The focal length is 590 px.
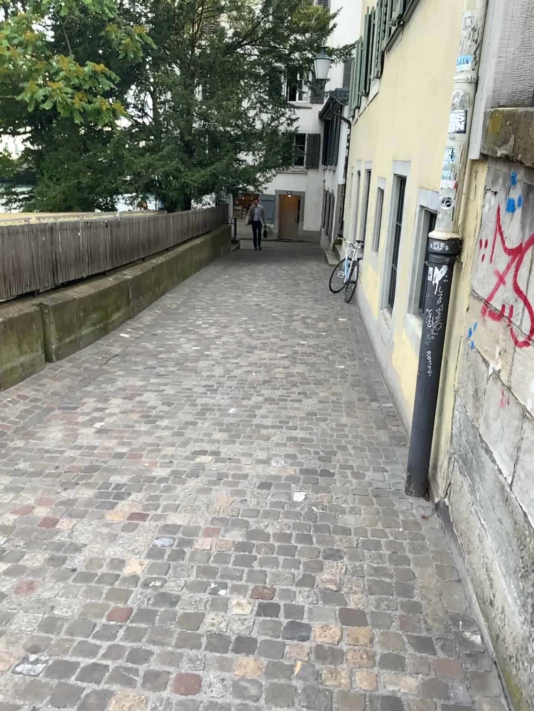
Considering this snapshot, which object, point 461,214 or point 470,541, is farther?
point 461,214

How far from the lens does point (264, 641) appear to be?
2.08 meters

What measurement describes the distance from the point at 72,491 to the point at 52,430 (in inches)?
35.8

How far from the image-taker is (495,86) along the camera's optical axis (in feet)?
8.09

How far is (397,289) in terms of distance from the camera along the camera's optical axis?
485cm

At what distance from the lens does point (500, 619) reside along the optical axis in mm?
1937

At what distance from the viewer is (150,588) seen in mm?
2361

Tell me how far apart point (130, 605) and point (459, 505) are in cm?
137

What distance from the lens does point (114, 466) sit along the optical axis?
3455 millimetres

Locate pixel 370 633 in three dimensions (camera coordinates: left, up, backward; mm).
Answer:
(-375, -1030, -2139)

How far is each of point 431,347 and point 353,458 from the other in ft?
3.02

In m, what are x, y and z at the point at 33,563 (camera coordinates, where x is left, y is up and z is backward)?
(0.99, -0.92, -2.52)

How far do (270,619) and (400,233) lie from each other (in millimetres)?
3453

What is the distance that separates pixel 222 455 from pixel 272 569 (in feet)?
3.96

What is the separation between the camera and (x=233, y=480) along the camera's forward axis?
331 centimetres

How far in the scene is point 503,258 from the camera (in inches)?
89.0

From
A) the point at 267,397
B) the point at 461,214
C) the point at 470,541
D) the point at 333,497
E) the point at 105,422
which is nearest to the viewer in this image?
the point at 470,541

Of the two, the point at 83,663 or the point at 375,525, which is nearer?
the point at 83,663

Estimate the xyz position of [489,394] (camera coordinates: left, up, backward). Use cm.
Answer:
(-83, -17, -221)

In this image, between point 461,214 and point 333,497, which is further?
point 333,497

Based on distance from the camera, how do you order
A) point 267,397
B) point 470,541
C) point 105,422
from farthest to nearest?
1. point 267,397
2. point 105,422
3. point 470,541

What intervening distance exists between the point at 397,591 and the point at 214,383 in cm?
286

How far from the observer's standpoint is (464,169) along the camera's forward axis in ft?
8.50
